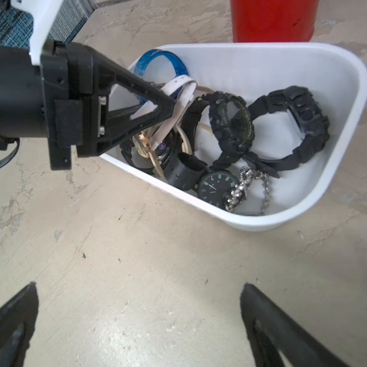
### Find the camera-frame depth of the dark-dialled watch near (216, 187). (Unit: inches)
8.4

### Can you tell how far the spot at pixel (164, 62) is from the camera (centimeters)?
28.8

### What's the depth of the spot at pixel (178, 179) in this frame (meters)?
0.183

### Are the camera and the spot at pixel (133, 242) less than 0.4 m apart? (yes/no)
Yes.

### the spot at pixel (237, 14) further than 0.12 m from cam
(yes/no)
Yes.

